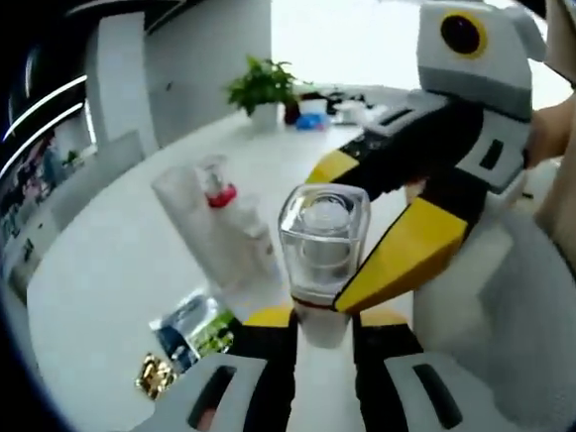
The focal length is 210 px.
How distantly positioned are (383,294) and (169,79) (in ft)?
10.991

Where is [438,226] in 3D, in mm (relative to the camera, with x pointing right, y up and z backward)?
(46, -3, -53)

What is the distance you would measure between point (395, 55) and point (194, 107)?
2.483 metres

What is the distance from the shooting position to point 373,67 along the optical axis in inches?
63.24

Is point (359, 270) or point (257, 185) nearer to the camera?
point (359, 270)

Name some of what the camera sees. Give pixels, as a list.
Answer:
- white table (128, 260)

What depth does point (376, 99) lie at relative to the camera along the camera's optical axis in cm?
175.2

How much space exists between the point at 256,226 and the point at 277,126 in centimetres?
86.1

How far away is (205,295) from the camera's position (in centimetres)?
27.0

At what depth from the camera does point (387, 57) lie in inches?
58.42

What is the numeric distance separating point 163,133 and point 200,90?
1030mm

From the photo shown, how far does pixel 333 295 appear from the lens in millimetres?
74

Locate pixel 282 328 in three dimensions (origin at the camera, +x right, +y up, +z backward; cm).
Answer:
(-0.4, -4.9, -8.3)

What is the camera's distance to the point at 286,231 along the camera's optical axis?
6.5cm

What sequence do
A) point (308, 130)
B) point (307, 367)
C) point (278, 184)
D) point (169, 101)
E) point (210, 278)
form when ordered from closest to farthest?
point (307, 367) → point (210, 278) → point (278, 184) → point (308, 130) → point (169, 101)

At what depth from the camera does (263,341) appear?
7.3cm

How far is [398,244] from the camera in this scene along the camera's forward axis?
0.193 ft

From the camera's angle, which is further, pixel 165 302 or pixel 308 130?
pixel 308 130
